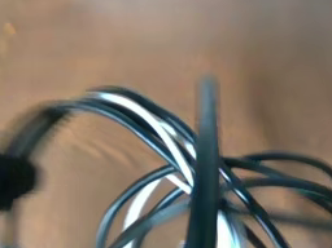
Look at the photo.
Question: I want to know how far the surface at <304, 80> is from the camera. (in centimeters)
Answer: Approximately 37.7 centimeters

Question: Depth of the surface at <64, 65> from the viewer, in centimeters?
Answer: Approximately 69.5 centimeters

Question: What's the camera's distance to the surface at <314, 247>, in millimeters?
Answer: Approximately 319 millimeters

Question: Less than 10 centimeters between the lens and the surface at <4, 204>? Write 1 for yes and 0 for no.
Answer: 0

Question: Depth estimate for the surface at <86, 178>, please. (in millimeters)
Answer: Approximately 554 millimeters

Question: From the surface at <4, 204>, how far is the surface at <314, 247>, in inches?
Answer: Approximately 9.1 inches

